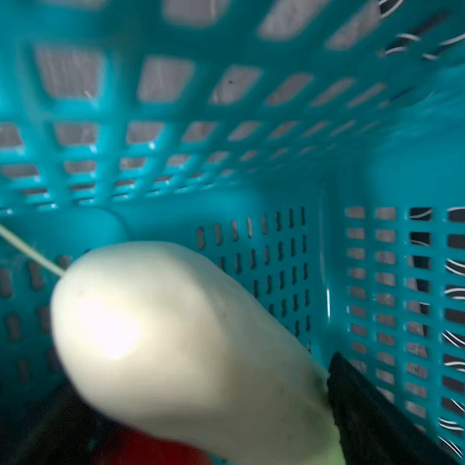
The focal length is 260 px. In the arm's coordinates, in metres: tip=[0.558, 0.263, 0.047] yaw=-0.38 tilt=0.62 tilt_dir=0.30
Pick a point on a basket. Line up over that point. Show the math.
Basket: pixel (455, 218)
Where the gripper would land: (210, 373)
Error right in the image ≈ 0.108 m
Error up in the image ≈ 0.051 m
Image right, in the arm's axes = (cos(yaw), sin(yaw)) = (cos(-0.38), sin(-0.38)) = (0.929, -0.371)
Image up, in the arm's axes = (-sin(yaw), cos(yaw)) = (0.371, 0.929)
Move = error right * image right + error up * image up = 0.108 * (0.929, -0.371) + 0.051 * (0.371, 0.929) = (0.119, 0.007) m
New position = tip + move = (0.558, 0.263) + (0.119, 0.007) = (0.677, 0.270) m
Length of the move = sqrt(0.119^2 + 0.007^2) = 0.119 m
Already lined up (within 0.02 m)? 0.119 >= 0.02, so no
